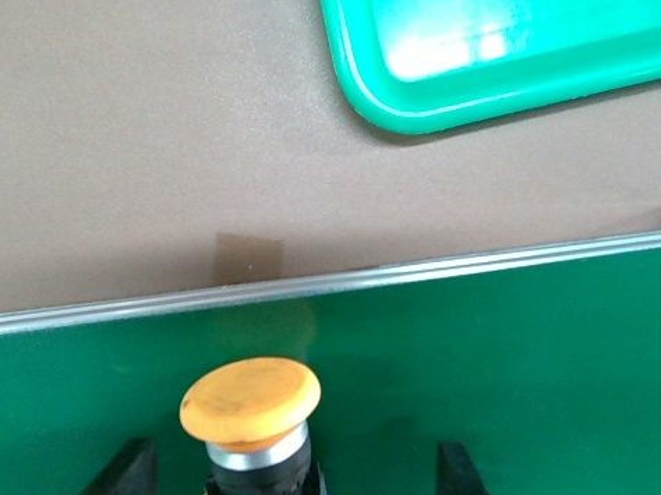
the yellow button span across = 3.7 cm
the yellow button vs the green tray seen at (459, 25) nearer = The yellow button
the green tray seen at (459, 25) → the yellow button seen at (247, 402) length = 17.2 cm
